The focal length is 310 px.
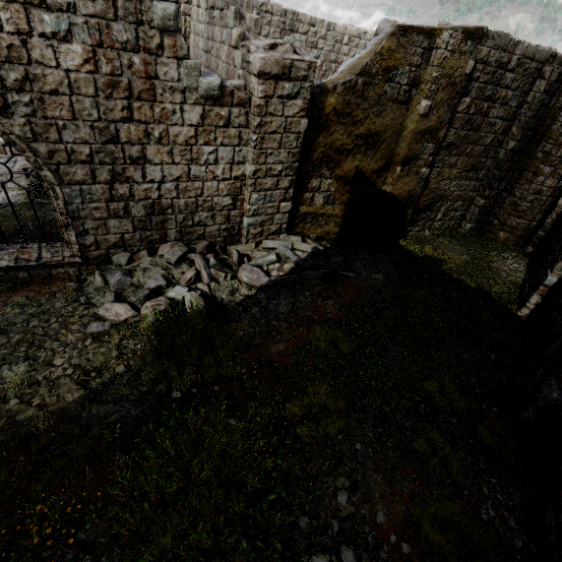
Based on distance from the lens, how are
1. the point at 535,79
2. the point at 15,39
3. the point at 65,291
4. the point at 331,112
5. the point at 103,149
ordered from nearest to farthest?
the point at 15,39
the point at 103,149
the point at 65,291
the point at 331,112
the point at 535,79

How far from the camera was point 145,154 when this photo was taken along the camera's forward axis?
699cm

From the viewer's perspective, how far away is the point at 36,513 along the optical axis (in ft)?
13.1

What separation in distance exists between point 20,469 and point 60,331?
2795 millimetres

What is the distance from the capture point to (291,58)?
6.57 m

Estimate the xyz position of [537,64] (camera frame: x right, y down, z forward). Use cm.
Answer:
(801, -675, 967)

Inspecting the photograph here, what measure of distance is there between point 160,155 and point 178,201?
3.77ft

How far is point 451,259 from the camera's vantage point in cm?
1088

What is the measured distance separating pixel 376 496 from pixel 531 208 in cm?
1229

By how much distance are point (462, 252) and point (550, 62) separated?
251 inches

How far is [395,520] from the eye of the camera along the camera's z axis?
4234 millimetres

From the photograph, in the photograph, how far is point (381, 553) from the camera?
3.93 m

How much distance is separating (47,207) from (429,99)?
1255 centimetres

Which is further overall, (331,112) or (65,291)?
(331,112)

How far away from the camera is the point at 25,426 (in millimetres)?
4874

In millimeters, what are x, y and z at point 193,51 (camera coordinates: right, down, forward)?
(-3599, -9460, 13187)

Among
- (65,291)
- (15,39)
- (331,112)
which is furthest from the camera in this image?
(331,112)

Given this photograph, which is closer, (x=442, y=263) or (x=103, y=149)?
(x=103, y=149)

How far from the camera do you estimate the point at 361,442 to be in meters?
5.13

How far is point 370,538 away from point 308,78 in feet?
27.3

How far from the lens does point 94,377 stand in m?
5.69

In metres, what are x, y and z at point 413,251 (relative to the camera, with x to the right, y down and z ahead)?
(4.76, -1.06, 11.16)

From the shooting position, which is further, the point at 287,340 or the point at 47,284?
the point at 47,284
